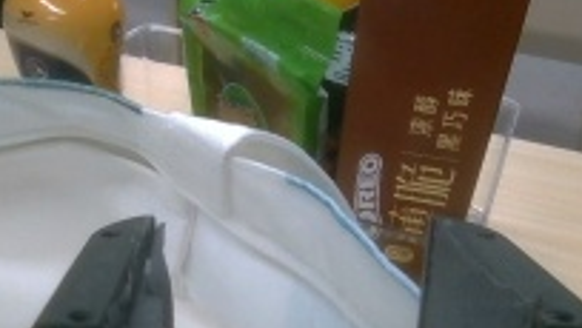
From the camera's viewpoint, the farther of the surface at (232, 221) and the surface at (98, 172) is the surface at (98, 172).
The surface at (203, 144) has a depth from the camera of 16.5 centimetres.
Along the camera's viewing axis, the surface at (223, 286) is 19.5 centimetres out.
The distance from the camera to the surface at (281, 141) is 16.3 centimetres.
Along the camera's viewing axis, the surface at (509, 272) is 8.2 centimetres out.
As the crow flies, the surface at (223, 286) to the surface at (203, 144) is 5.4 centimetres.
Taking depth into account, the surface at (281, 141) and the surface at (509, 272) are 8.9 centimetres apart.
